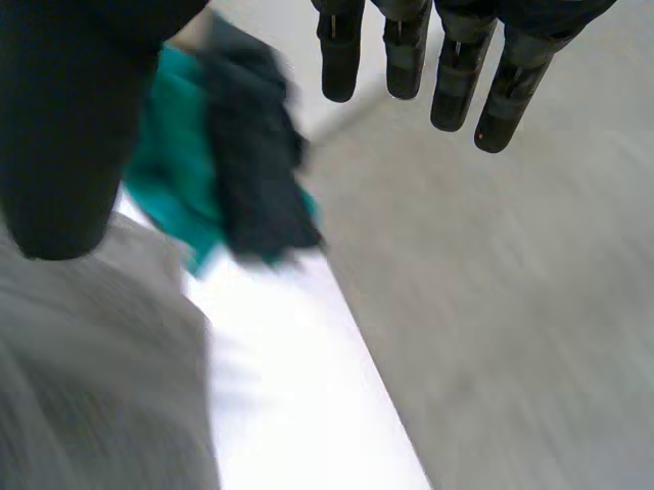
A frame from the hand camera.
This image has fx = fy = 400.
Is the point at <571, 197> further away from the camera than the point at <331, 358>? Yes.
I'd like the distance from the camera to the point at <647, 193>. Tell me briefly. Approximately 0.558 metres.
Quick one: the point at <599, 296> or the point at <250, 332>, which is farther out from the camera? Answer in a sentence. The farther one is the point at <599, 296>.
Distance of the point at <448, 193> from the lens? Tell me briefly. About 0.711 metres.
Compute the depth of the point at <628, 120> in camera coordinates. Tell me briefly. About 0.605 metres from the camera.
